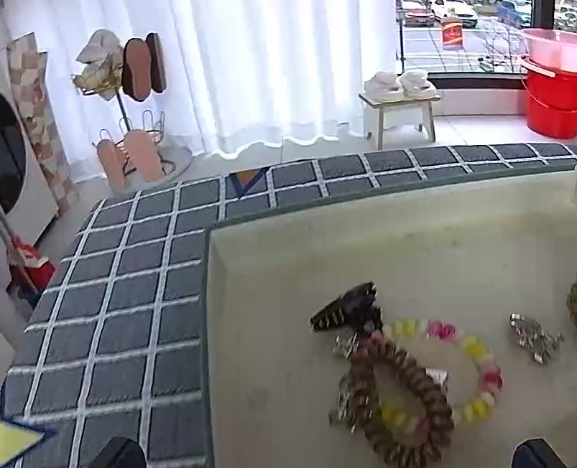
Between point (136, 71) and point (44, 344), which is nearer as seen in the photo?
point (44, 344)

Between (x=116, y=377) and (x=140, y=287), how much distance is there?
8.0 cm

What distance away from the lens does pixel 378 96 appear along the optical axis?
162.0 centimetres

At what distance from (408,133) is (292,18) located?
0.681 m

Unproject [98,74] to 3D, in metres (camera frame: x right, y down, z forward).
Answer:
(-0.735, -0.642, 1.535)

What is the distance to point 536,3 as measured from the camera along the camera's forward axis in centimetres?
161.9

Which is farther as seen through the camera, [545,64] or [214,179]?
[545,64]

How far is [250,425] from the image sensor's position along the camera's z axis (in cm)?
19.5

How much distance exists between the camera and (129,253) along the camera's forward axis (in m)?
0.343

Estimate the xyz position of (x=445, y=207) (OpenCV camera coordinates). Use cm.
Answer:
(11.0, -2.1, 29.9)

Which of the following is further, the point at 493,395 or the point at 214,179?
the point at 214,179

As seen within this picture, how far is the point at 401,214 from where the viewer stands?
29.8cm

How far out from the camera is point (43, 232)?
1.643m

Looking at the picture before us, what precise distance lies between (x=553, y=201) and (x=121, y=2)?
181.0 centimetres

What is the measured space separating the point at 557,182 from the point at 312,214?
0.634ft

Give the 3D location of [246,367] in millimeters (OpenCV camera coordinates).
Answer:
(-23, 69, 225)

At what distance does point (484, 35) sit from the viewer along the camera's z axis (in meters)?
1.768

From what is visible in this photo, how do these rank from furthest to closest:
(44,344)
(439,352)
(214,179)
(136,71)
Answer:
1. (136,71)
2. (214,179)
3. (44,344)
4. (439,352)

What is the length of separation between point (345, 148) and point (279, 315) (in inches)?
62.82

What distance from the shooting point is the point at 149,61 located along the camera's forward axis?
4.980ft

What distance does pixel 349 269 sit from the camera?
0.277 metres

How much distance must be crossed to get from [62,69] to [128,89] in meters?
0.441

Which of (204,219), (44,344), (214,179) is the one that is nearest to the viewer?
(44,344)
